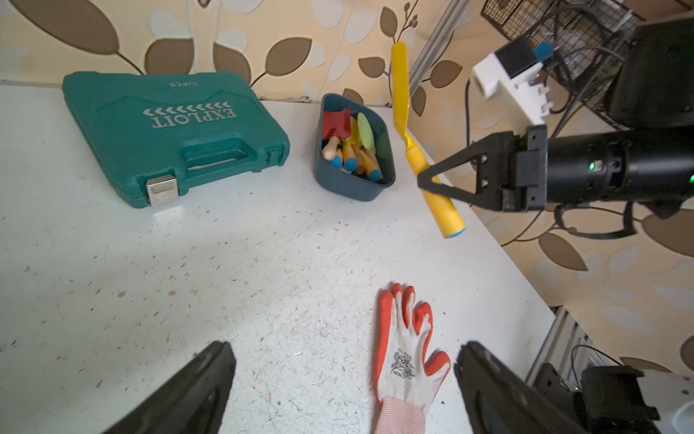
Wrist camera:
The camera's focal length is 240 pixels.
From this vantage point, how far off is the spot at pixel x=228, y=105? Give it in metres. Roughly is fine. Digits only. 0.40
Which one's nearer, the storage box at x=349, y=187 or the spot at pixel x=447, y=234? spot at pixel x=447, y=234
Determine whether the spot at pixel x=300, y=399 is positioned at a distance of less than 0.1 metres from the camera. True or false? false
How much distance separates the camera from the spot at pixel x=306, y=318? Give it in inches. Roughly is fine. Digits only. 13
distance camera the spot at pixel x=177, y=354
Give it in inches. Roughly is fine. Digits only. 10
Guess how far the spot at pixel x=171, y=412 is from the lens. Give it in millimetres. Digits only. 63
